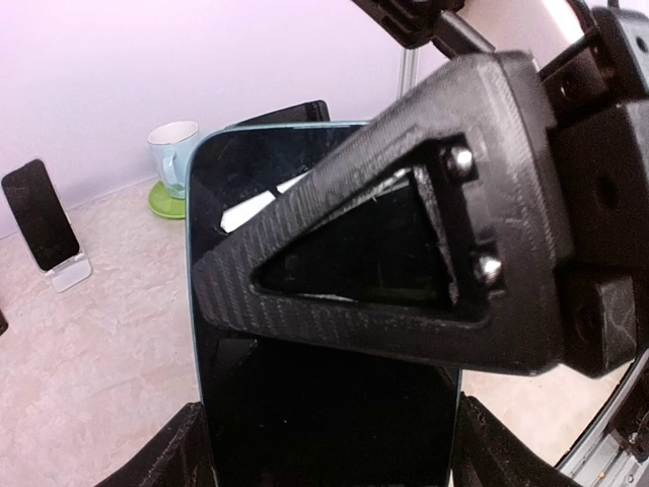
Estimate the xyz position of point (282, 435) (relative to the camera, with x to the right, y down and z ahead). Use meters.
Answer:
(-0.012, 0.053, 0.089)

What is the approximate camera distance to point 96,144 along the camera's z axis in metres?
0.55

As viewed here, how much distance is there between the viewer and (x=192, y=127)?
1.713 ft

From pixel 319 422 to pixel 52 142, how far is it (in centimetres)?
66.9

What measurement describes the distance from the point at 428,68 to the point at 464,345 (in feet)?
2.71

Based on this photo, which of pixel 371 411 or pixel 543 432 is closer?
pixel 371 411

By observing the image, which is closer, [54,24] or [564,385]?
[564,385]

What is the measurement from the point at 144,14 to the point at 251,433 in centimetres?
62.9

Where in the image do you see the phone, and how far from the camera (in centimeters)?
(325, 426), 8.8 centimeters

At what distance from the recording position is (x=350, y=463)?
87 mm

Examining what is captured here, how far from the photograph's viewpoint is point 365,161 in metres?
0.07

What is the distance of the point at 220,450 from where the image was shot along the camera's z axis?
0.09 metres

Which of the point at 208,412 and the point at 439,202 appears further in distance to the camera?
the point at 208,412

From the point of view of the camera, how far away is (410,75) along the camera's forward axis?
781 mm

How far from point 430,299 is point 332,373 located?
34mm

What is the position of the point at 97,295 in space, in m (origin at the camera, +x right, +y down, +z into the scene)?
(-0.304, 0.069, 0.409)

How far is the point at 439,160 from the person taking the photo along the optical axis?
0.217ft

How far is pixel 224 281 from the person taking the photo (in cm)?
7.8
